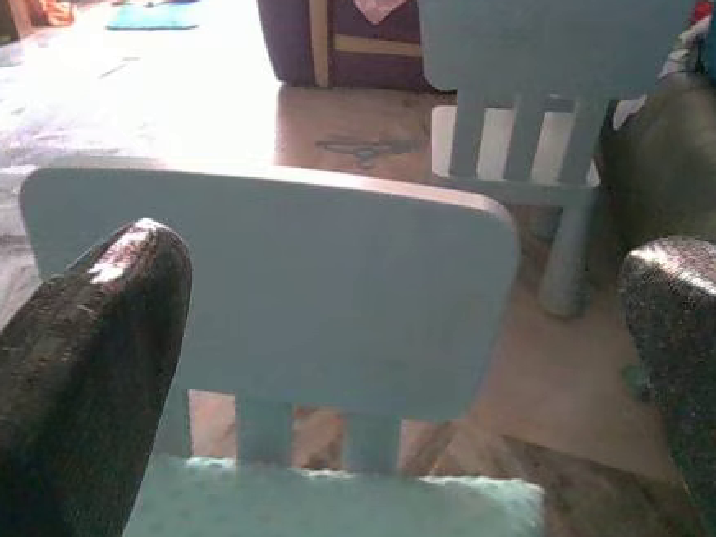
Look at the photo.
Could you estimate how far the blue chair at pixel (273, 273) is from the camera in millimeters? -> Roughly 499 mm.
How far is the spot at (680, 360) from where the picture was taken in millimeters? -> Roughly 87 mm.
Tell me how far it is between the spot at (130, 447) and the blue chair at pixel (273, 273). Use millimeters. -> Roughly 419 mm.
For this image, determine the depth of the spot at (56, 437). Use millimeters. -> Roughly 62 mm.
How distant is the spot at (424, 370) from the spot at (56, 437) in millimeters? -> Roughly 470 mm.
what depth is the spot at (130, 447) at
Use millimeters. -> Roughly 81 mm.
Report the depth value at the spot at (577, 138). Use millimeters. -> Roughly 1065 mm.
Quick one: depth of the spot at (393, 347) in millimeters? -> Roughly 516 mm.
